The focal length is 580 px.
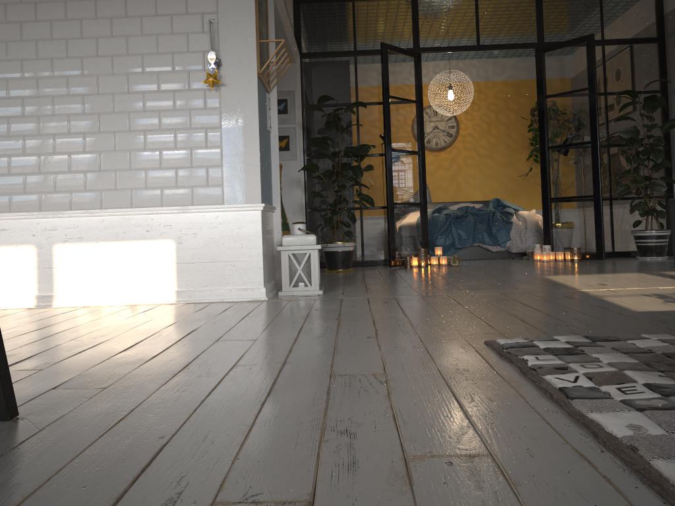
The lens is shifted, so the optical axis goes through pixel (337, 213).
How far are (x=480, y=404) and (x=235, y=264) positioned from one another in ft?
8.08

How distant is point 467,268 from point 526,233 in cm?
149

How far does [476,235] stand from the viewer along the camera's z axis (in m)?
6.72

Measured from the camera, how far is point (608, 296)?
10.5 ft

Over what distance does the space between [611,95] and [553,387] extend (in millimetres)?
5771

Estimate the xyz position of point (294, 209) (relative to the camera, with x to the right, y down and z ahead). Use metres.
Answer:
(-0.46, -0.04, 6.26)

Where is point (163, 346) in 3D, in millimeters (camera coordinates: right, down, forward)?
(-666, 508, 2227)

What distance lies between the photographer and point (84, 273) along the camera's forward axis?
3635mm

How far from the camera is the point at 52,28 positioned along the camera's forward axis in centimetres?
366

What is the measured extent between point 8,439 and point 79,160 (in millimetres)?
2675

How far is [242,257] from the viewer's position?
3.61m

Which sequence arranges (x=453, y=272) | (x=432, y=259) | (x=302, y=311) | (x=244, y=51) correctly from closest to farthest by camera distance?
(x=302, y=311) → (x=244, y=51) → (x=453, y=272) → (x=432, y=259)

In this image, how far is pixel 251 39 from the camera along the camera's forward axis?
3.62 meters

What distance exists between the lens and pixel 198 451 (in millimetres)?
1138

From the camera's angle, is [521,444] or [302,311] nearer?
[521,444]

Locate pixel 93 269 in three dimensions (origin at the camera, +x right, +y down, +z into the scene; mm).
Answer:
(-1518, 353, 3635)

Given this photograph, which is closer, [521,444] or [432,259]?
[521,444]

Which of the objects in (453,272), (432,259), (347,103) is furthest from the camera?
(347,103)

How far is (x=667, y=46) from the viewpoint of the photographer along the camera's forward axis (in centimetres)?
631

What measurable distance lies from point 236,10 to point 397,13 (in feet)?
10.6

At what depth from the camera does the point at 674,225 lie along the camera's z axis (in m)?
1.38

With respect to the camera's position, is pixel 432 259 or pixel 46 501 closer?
pixel 46 501

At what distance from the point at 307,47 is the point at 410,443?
5.80 metres
